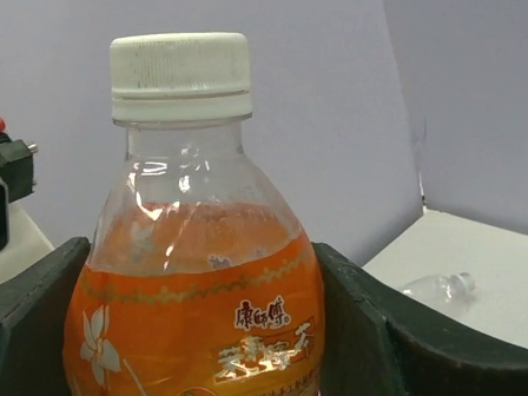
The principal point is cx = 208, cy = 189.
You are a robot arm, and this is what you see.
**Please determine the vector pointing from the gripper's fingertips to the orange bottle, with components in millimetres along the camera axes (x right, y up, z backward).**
(0, -10, 55)

